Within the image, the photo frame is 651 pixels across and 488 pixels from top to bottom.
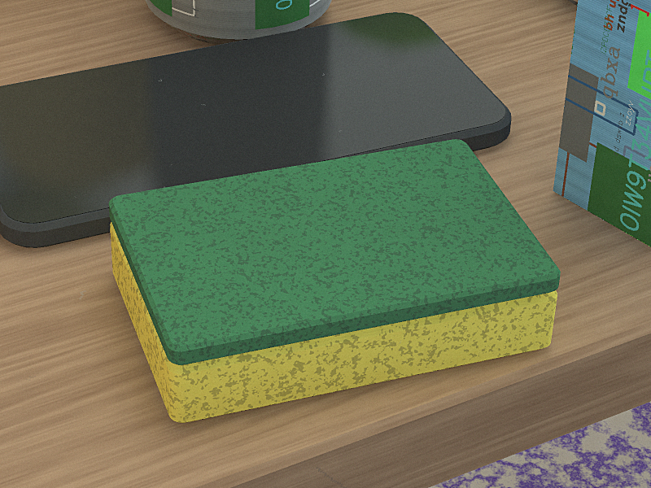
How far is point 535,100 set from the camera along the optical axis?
53.9cm

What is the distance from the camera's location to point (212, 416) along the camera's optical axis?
1.356 feet

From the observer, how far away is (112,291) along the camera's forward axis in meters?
0.455

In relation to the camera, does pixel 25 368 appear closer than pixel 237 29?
Yes

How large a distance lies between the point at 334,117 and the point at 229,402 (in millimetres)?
128

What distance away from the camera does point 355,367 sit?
0.419 meters

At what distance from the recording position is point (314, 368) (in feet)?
1.362

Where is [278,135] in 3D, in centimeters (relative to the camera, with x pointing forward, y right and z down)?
(50.3, -1.4, -3.2)

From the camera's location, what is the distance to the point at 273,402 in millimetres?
417

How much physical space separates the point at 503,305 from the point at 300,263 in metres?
0.052

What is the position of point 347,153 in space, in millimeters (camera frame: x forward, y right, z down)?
(497, 6, -26)

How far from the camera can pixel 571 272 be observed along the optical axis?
467 mm

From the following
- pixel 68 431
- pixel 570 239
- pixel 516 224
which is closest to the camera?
pixel 68 431

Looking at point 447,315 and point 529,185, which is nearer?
point 447,315

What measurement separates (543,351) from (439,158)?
62 mm

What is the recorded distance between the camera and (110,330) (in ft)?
1.449

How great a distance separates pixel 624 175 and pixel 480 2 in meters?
0.136
